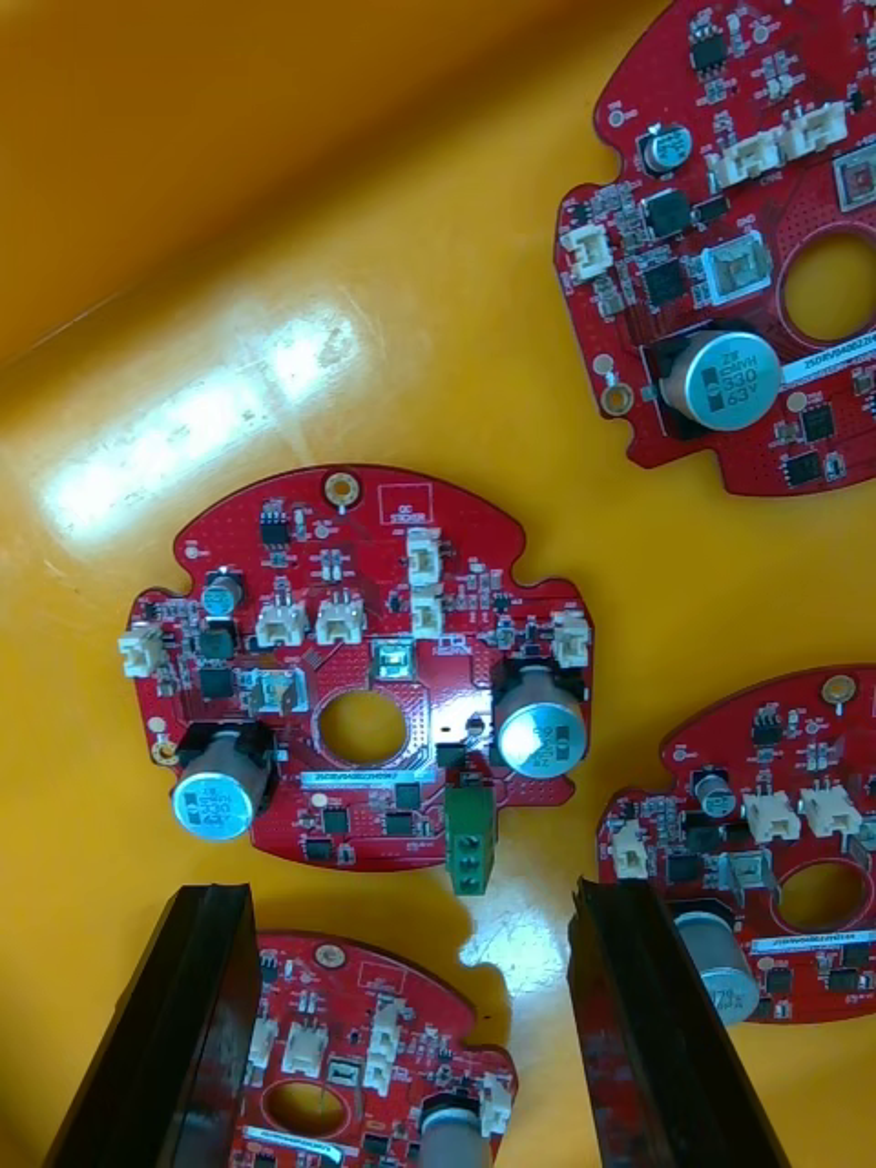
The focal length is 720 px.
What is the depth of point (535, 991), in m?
0.165
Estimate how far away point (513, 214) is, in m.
0.132
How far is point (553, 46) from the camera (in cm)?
12.6
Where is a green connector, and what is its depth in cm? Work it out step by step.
Location: (469, 822)
Opposite edges: (470, 787), (470, 895)
Size in the image = 895 - 787 = 108 px
True size ~ 2.1 cm
Distance from the camera = focal length * true size / size in the image = 720 * 2.1 / 108 = 14.0 cm
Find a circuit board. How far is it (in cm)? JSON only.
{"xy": [674, 294], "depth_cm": 12.5}
